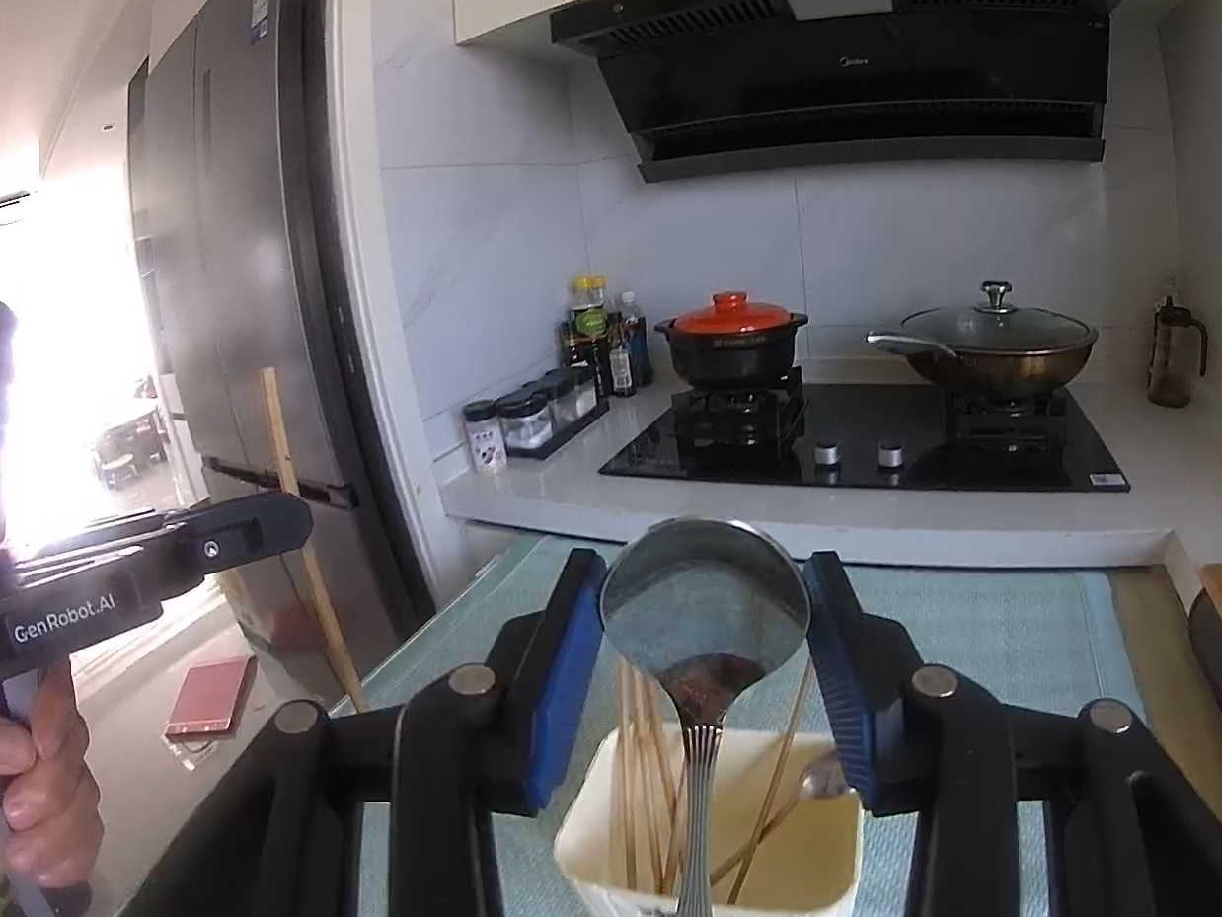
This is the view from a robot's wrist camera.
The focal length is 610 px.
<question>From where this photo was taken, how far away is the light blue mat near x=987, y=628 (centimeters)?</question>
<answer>54.0 cm</answer>
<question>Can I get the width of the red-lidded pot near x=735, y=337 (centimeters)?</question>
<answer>20.0 cm</answer>
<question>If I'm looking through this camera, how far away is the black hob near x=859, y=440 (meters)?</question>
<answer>0.891 m</answer>
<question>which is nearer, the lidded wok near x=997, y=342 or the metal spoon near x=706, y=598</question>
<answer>The metal spoon</answer>
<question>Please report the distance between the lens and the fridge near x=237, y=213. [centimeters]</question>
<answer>82.5 cm</answer>
